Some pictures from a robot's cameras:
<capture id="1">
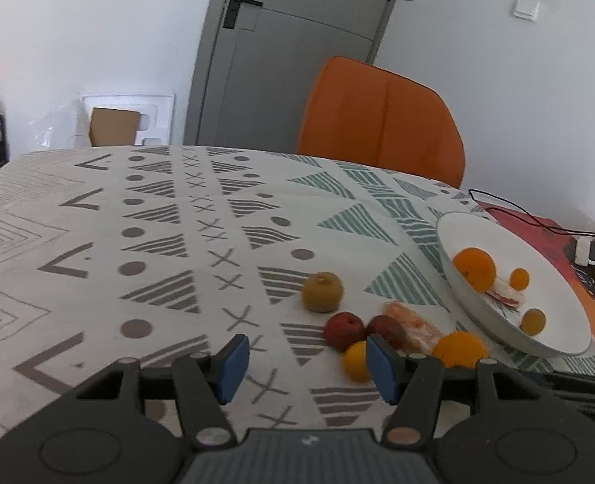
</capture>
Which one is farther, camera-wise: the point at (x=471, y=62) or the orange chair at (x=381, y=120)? point at (x=471, y=62)
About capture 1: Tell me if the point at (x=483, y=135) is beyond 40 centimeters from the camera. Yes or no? yes
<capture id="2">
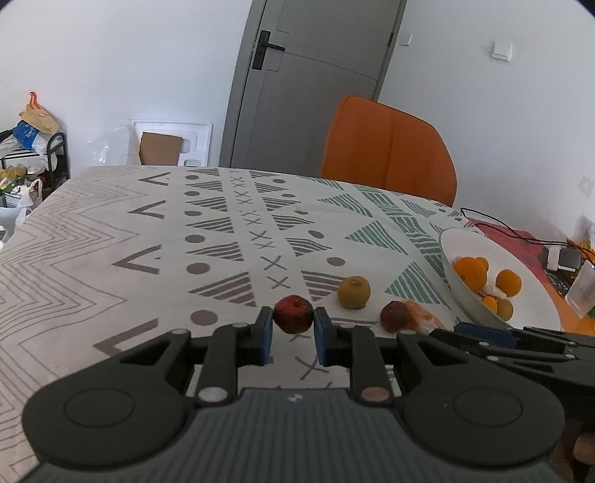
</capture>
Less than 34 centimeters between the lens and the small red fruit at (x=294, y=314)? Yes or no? yes
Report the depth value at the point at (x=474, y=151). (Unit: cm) 90.5
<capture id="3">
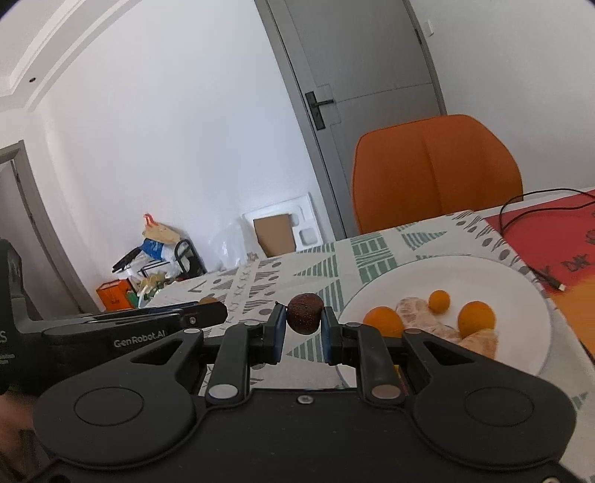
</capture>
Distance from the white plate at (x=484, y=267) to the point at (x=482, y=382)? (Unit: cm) 25.5
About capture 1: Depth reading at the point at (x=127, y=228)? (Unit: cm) 22.9
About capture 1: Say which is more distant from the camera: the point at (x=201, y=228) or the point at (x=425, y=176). point at (x=425, y=176)
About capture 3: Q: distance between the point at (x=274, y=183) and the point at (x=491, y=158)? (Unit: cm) 130.8
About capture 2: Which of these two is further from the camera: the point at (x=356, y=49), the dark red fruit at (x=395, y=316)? point at (x=356, y=49)
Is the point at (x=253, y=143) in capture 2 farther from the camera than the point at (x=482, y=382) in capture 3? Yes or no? yes
